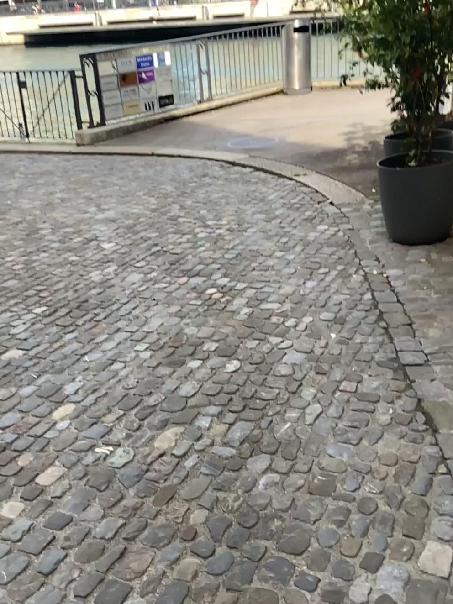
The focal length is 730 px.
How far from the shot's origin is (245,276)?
4.71 metres

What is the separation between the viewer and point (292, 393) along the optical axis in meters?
3.21

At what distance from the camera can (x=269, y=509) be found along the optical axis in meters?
2.43

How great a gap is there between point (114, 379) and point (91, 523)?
109 centimetres

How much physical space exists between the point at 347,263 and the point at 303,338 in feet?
4.12

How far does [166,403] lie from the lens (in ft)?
10.4

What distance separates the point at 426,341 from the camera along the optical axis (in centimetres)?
365

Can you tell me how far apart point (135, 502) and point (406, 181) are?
3.20 m

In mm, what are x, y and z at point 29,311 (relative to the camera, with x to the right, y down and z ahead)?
(-1191, 55, 4379)

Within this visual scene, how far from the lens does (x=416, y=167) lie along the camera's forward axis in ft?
16.0

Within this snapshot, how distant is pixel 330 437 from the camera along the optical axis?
284cm

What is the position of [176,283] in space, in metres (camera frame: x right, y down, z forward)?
(-0.32, -0.12, 4.66)

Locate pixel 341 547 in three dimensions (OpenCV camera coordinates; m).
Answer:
(0.36, 0.76, 2.24)

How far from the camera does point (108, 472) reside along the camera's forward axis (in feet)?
8.81

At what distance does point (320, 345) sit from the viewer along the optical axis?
3.68m
